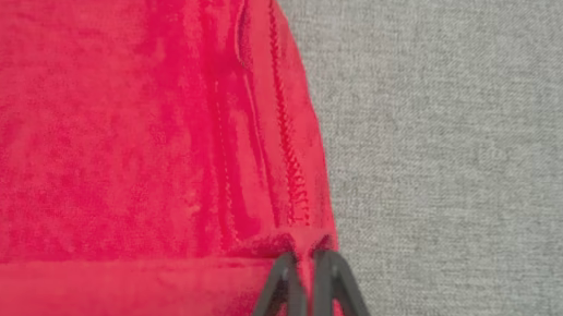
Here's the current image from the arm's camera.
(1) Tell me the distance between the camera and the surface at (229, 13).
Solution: 6.7 inches
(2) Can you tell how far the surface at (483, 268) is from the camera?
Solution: 6.3 inches
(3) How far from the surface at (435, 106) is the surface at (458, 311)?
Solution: 2.6 inches
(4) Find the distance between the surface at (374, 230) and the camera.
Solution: 6.4 inches
